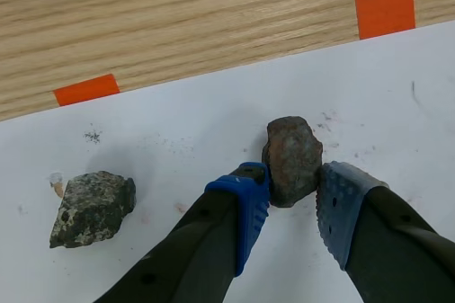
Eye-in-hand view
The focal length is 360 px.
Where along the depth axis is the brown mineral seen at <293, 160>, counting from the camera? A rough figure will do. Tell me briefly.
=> It's roughly 0.13 m from the lens.
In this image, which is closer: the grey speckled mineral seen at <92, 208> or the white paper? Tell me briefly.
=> The grey speckled mineral.
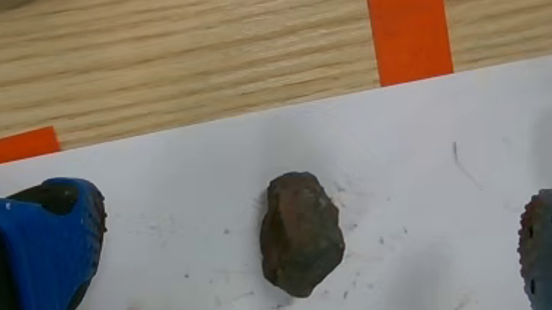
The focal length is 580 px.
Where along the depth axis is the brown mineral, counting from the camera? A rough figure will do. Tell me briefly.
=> It's roughly 0.13 m from the lens.
